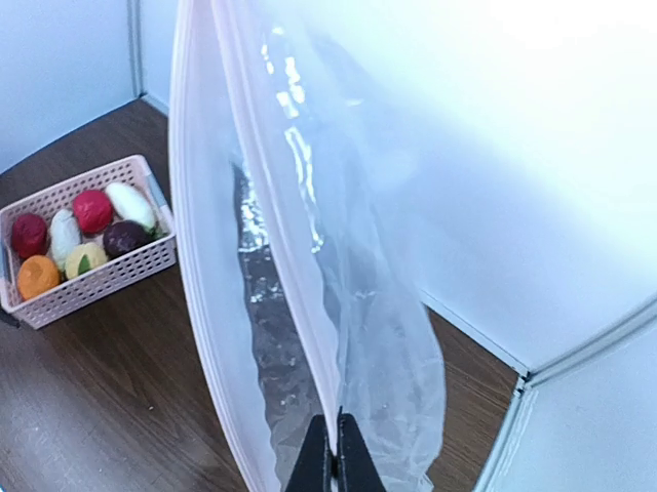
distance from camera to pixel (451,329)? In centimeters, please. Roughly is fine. 58cm
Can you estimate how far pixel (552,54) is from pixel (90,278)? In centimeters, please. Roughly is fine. 66cm
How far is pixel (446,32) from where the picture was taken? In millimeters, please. 365mm
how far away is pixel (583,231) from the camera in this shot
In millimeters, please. 395mm
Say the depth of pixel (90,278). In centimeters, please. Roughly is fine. 41cm
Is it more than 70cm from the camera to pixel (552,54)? No
